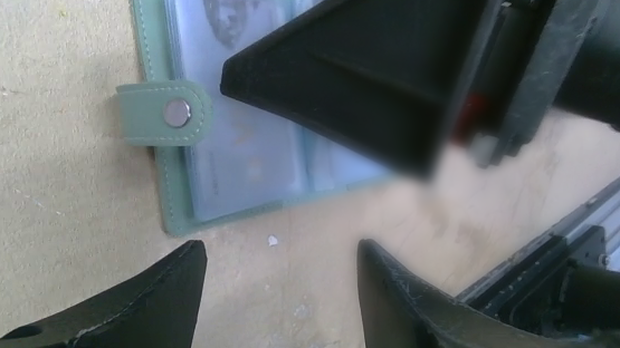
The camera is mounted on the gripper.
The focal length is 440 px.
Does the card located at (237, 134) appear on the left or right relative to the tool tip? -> Left
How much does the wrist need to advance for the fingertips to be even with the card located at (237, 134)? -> 6.2 cm
